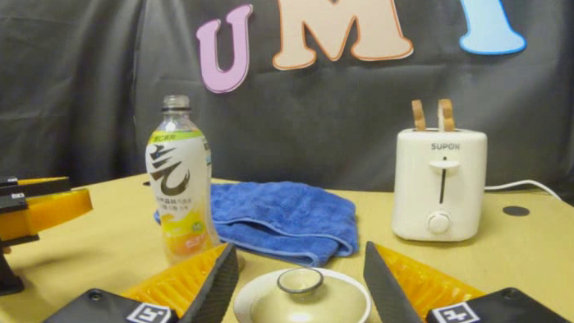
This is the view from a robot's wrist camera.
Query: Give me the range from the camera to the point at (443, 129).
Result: 387 mm
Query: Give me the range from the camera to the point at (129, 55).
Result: 874 mm
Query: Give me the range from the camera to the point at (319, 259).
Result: 312 mm
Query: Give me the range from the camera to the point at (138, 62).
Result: 902 mm
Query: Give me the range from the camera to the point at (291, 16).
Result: 665 mm
